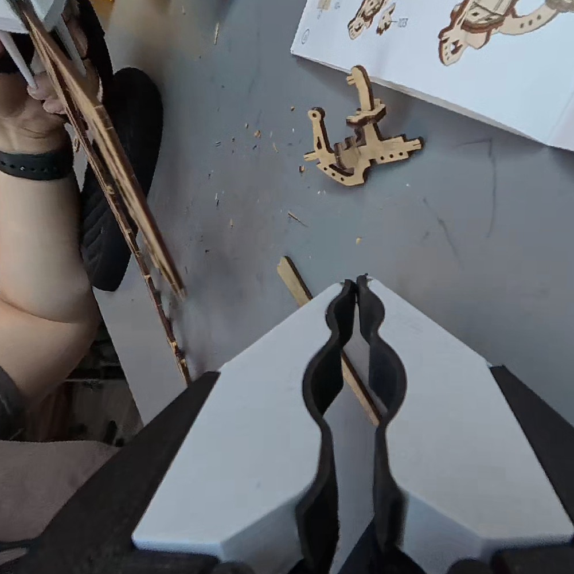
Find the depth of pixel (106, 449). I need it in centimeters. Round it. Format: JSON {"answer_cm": 40}
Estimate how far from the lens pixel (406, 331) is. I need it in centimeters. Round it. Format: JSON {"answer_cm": 10}
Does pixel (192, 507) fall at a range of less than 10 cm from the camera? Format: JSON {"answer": true}
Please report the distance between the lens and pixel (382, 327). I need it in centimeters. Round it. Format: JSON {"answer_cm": 10}
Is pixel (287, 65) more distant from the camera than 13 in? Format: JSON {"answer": false}
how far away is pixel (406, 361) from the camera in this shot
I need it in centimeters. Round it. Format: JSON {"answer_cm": 9}
